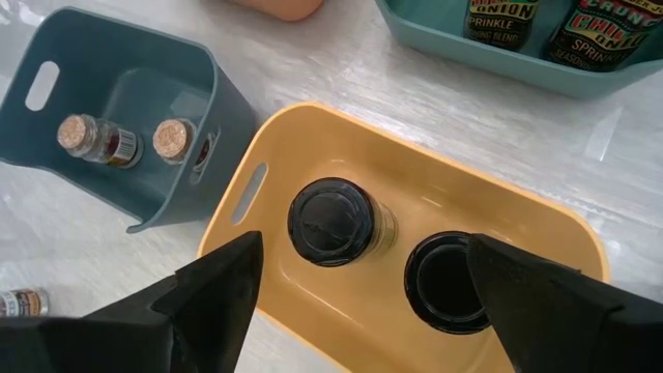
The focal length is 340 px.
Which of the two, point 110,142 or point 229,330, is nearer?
point 229,330

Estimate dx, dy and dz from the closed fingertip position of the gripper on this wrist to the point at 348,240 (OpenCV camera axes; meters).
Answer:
(-0.004, 0.006, 0.048)

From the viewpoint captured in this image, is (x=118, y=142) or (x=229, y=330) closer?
(x=229, y=330)

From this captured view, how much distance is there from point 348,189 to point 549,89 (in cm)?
18.2

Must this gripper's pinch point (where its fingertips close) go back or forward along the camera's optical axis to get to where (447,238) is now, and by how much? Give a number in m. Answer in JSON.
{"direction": "forward", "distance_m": 0.035}

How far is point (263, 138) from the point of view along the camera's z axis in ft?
0.71

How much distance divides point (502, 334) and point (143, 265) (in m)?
0.32

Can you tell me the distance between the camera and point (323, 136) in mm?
238

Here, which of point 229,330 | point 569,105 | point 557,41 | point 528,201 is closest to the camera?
point 229,330

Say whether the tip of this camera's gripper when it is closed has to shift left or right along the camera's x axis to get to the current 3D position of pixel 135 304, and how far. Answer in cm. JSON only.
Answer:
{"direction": "left", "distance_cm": 4.7}

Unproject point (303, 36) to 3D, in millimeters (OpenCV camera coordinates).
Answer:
(-29, -141, 314)

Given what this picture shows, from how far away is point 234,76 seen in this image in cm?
32.9

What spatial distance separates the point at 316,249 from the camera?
161 millimetres

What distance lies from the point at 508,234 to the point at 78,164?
387 millimetres

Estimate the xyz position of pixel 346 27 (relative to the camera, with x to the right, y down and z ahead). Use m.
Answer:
(0.011, -0.144, 0.302)

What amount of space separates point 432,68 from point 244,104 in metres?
0.16

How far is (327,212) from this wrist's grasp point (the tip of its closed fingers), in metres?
0.06

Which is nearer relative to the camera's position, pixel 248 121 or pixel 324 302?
pixel 324 302

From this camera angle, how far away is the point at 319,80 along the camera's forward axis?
301 millimetres

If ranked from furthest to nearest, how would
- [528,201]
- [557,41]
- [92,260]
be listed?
[92,260] → [557,41] → [528,201]

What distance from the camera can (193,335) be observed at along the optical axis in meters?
0.06

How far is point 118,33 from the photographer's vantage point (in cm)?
28.8

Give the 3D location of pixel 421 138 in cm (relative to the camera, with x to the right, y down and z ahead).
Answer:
(6.9, -3.9, 26.7)

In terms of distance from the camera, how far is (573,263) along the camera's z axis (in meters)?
0.17

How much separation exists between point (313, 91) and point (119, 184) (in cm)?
21.1

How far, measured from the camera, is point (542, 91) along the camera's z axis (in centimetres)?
24.7

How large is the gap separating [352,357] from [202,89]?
0.889 feet
